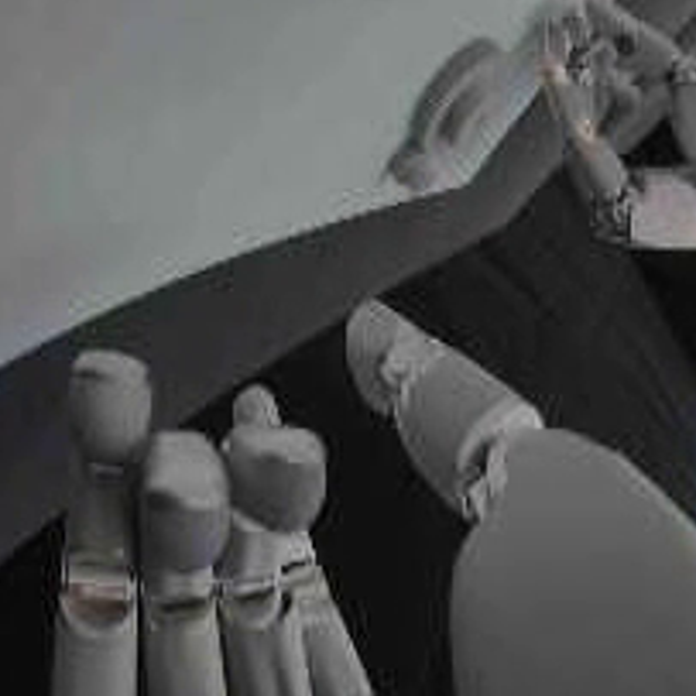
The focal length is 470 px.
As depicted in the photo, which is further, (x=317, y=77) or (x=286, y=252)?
(x=286, y=252)

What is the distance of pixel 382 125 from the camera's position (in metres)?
0.211

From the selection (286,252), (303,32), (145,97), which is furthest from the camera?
(286,252)

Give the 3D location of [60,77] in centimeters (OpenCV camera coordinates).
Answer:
(-6.0, -4.7, 8.3)

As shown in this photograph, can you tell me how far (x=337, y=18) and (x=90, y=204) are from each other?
3.29 inches

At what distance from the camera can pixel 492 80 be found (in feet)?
0.718

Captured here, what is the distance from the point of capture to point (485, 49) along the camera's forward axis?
0.211 metres

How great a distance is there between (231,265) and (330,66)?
9.8 cm

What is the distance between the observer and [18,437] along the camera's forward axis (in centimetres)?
17.7

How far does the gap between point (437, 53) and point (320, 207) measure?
0.080 metres

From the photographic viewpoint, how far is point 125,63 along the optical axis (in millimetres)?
94

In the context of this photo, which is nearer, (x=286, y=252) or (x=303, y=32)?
(x=303, y=32)

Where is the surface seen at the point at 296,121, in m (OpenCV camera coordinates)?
(-0.019, -0.066, 0.162)

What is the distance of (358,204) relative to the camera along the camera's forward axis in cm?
26.0

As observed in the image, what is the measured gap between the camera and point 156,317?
202 millimetres

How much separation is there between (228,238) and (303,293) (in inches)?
5.31

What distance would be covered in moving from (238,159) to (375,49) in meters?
0.059

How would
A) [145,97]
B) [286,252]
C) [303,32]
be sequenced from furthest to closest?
[286,252], [303,32], [145,97]

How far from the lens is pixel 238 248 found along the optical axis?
7.82 inches

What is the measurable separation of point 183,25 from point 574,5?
240mm

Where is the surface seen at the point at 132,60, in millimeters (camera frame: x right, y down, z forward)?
(-49, -54, 94)

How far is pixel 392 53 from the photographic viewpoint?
0.558 feet
